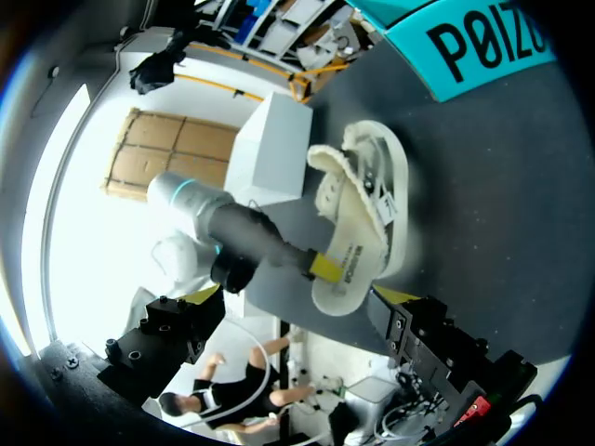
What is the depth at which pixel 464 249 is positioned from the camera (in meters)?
0.177

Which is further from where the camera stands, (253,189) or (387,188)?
(253,189)

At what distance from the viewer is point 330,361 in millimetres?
1192

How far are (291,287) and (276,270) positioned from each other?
97mm

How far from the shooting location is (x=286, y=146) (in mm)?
496

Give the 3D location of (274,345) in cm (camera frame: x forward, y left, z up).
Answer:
(141.5, 18.8, -104.7)

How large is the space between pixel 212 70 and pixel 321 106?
198.8 cm

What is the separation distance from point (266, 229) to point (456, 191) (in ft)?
0.841

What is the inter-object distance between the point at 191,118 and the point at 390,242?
1876mm

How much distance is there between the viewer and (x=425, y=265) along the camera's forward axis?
0.728ft

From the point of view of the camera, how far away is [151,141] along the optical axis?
1.224 m

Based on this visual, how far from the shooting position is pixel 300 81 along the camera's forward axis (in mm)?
1896

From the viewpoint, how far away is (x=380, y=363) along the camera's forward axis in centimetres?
79.6

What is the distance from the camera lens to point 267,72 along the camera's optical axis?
1.830m

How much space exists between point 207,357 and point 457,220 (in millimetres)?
1952

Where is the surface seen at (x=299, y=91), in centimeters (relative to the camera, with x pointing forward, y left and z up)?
(203.1, -3.2, 157.0)

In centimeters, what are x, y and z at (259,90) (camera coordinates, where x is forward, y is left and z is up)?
(194.8, 44.3, 154.6)

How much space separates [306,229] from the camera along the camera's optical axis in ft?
1.574

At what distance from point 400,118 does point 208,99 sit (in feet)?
6.795

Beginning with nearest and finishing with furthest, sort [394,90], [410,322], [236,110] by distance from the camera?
[410,322] < [394,90] < [236,110]

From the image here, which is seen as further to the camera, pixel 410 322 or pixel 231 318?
pixel 231 318

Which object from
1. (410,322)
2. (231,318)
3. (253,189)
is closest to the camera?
(410,322)
